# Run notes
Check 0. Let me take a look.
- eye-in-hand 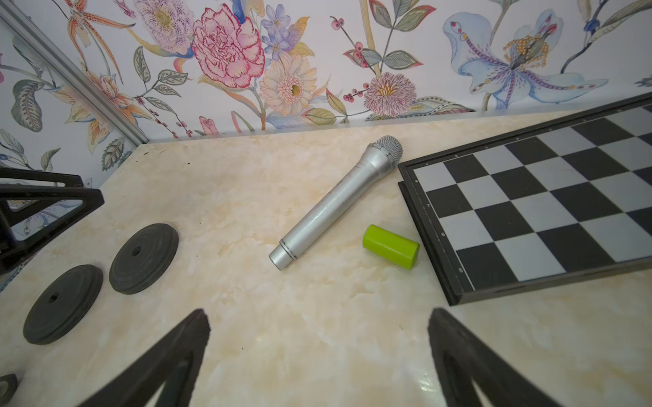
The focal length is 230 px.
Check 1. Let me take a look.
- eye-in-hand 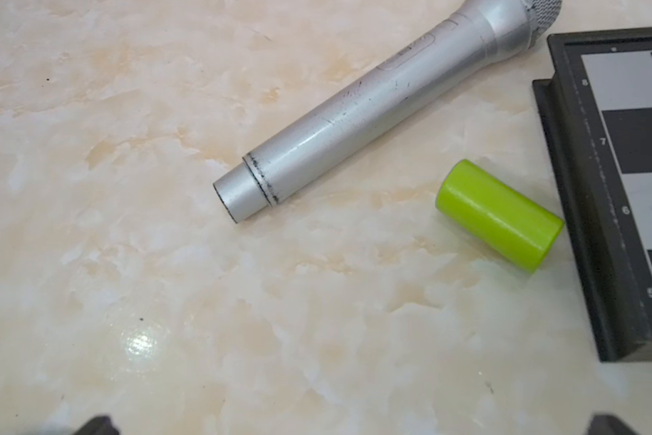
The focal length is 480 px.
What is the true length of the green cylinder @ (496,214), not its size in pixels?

Approx. 6.0 centimetres.

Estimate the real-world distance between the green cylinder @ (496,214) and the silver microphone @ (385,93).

Approx. 8.9 centimetres.

